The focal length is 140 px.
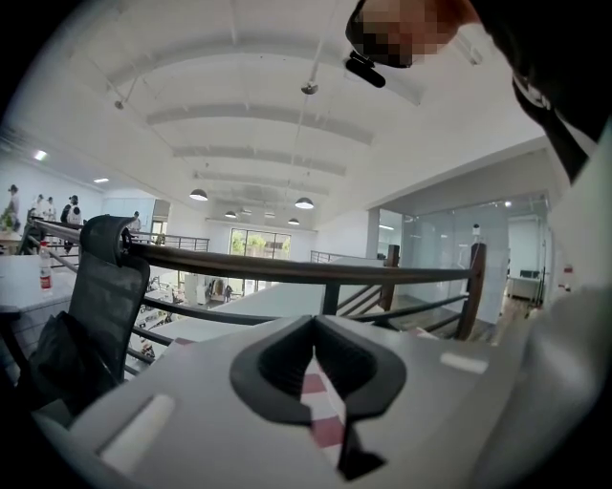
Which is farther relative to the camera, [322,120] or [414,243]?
[414,243]

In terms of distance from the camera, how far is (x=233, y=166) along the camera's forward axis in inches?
151.30

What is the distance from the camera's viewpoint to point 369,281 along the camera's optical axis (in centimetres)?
56.3

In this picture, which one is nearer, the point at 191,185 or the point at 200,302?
the point at 191,185

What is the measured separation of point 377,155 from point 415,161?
1166 millimetres

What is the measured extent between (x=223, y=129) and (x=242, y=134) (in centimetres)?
47.6

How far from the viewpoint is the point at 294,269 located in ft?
1.612

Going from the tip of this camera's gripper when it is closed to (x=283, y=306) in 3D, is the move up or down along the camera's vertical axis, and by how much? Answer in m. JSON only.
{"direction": "down", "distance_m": 0.750}

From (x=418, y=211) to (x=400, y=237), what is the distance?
102.6cm

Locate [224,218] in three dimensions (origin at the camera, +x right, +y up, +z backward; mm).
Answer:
(-3352, 1070, -5219)

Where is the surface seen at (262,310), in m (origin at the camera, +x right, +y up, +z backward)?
(-0.593, -0.849, -1.717)

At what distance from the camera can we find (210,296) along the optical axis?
5202 millimetres

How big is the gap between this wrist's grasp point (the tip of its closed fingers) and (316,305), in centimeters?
197.0

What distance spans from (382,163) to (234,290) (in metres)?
6.330

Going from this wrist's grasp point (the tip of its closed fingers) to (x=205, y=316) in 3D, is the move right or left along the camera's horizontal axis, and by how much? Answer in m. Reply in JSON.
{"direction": "left", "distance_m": 0.388}

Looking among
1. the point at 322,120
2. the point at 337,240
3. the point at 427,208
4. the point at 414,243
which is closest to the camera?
the point at 322,120

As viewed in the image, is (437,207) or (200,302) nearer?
(437,207)

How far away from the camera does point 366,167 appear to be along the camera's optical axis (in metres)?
3.069

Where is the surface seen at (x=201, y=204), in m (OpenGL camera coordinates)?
(-4.165, 1.566, -4.753)

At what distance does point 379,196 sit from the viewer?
265.2cm

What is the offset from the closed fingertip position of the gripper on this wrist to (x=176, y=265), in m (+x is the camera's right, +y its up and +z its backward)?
(-0.466, -0.019, -0.285)

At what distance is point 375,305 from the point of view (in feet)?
7.590

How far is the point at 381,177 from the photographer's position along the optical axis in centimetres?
257.1

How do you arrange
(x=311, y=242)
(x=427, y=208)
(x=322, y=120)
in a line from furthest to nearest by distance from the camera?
(x=311, y=242) > (x=427, y=208) > (x=322, y=120)

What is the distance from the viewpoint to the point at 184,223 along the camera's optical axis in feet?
13.934

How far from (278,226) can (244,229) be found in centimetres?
134.9

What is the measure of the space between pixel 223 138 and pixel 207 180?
1.827m
